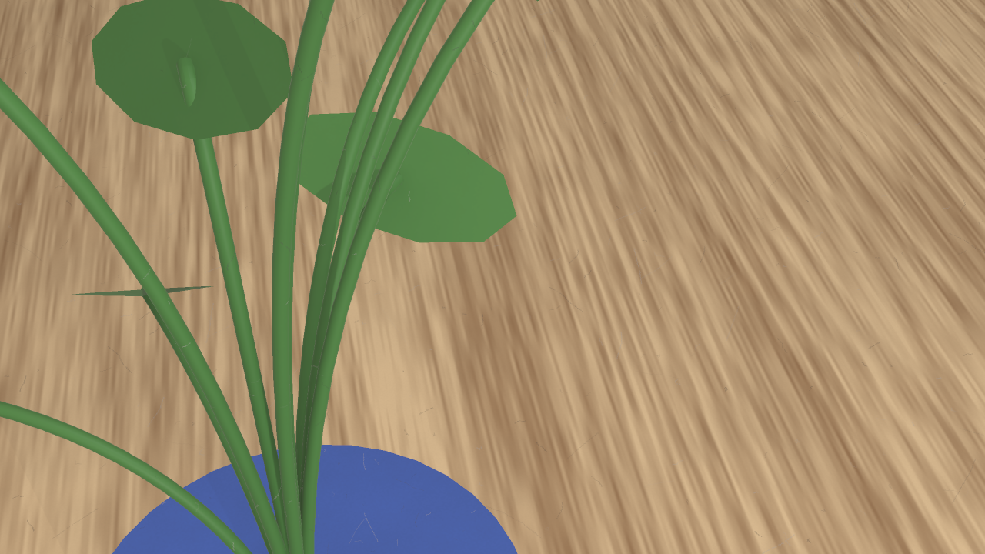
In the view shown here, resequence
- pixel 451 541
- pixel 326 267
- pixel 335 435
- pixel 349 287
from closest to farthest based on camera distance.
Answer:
pixel 349 287, pixel 326 267, pixel 451 541, pixel 335 435

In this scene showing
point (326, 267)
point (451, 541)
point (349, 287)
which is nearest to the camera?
point (349, 287)

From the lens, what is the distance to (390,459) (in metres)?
0.411

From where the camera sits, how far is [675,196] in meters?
0.724

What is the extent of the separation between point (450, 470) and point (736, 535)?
138 mm

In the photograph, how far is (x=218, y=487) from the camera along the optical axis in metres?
0.403

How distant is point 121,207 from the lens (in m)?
0.719

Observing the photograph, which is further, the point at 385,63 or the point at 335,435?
the point at 335,435

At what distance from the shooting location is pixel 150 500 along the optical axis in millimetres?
556

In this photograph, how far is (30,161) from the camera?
29.66 inches

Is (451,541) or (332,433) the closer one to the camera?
(451,541)

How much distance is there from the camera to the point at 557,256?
683mm

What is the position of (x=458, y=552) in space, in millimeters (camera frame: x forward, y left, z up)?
(383, 11, -90)

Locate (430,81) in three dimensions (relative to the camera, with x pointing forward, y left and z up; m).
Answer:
(0.252, 0.013, 0.042)

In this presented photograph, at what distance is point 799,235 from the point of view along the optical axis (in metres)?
0.696

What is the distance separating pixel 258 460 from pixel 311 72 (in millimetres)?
228

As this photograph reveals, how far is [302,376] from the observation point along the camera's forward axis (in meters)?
0.312

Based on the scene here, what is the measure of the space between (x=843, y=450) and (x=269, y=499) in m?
0.304

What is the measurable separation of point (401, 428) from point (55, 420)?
0.285 meters

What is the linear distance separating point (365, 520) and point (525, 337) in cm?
25.4

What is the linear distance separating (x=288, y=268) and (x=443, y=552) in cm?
16.0

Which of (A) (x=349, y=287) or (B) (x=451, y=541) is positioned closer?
(A) (x=349, y=287)

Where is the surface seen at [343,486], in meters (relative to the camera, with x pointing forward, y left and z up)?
(0.403, 0.051, -0.072)
